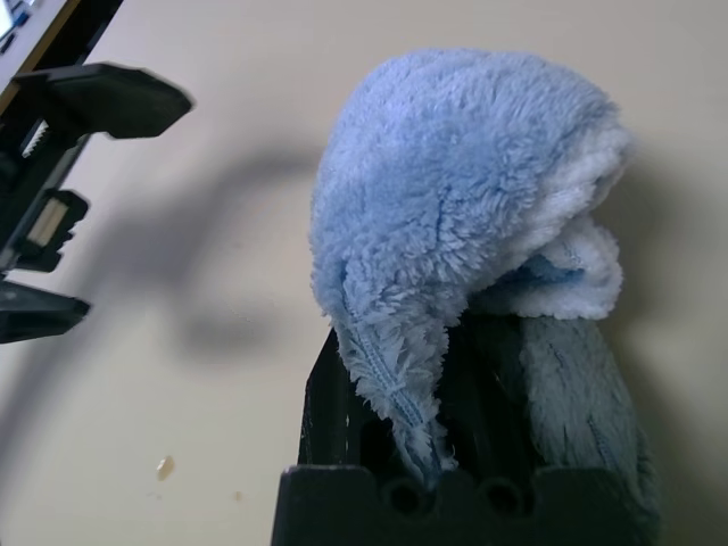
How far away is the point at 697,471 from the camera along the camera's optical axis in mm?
92

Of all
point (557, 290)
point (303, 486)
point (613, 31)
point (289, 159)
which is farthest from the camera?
point (289, 159)

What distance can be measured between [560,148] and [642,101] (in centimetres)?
7.5

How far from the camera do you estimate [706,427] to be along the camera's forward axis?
0.307 ft

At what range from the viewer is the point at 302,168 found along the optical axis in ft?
0.662

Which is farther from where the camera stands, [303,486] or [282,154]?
[282,154]

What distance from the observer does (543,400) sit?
8.9 cm

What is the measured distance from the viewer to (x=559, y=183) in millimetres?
74

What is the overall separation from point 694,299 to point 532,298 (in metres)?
0.041

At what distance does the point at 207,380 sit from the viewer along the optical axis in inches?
7.21

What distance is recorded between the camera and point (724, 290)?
0.329ft

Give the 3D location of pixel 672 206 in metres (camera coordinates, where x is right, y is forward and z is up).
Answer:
(0.080, 0.112, 0.017)

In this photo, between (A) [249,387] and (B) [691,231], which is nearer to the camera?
(B) [691,231]

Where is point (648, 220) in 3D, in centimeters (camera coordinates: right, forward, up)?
(7.5, 11.4, 1.3)

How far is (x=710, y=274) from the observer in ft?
0.336

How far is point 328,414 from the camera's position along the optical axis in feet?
0.260

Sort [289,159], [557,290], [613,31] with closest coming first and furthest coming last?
1. [557,290]
2. [613,31]
3. [289,159]

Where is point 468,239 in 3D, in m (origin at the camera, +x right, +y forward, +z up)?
(0.018, 0.072, 0.005)

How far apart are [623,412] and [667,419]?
0.023 m

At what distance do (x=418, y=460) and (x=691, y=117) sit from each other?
113 mm

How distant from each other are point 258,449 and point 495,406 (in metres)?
0.101
